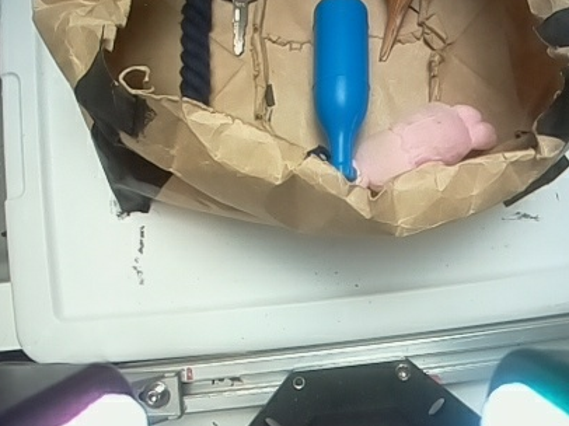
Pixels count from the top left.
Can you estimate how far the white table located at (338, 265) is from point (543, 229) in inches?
5.2
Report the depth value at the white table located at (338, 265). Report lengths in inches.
11.4
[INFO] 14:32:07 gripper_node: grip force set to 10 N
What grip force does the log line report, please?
10 N
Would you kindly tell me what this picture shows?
It shows a gripper's view of a crumpled paper bag with several assorted items inside, resting on a white surface.
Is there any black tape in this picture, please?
Yes, there is.
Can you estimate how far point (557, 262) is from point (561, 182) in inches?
2.0
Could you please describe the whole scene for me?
An open brown paper bag, held with black tape, sits on a white surface and contains a blue bottle-shaped object, a soft-looking pink object, a dark twisted rope-like item, a metal key and a pointed brown item. Along the bottom edge there is a metal rail and black hardware, with two dark, rounded gripper parts at the lower corners.
